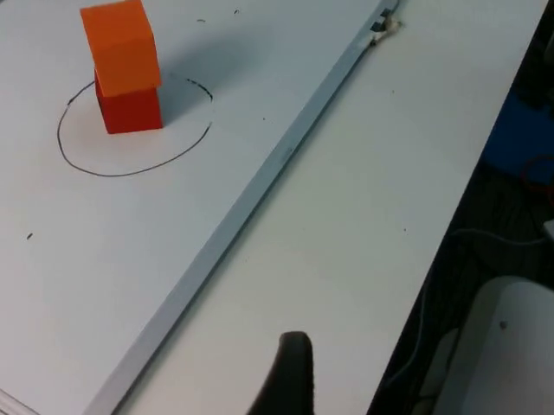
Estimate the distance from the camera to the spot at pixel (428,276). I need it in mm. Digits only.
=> 442
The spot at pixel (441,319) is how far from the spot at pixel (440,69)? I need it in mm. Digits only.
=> 769
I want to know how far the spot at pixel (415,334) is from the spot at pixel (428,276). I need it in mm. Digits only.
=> 784
